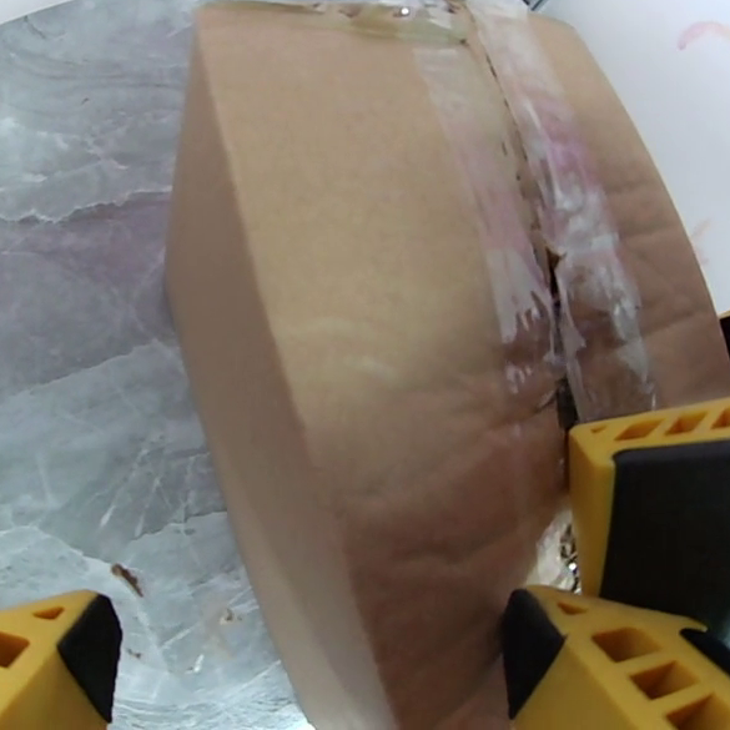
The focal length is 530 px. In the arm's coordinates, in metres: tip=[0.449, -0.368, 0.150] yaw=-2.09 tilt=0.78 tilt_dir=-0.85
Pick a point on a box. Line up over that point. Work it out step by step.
Box: pixel (428, 246)
Going straight down, the gripper lands at: (328, 620)
Error right in the picture ~ 0.015 m
Error up in the picture ~ 0.070 m
Picture right, in the arm's axes = (cos(yaw), sin(yaw)) = (cos(-2.09), sin(-2.09)) = (-0.496, -0.868)
Picture up, in the arm's axes = (-sin(yaw), cos(yaw)) = (0.868, -0.496)
Move = error right * picture right + error up * picture up = 0.015 * (-0.496, -0.868) + 0.070 * (0.868, -0.496) = (0.053, -0.048) m
New position = tip + move = (0.449, -0.368) + (0.053, -0.048) = (0.502, -0.416) m
Length of the move = sqrt(0.053**2 + (-0.048)**2) = 0.072 m
Lined up to begin with (within 0.02 m)? 0.072 >= 0.02, so no
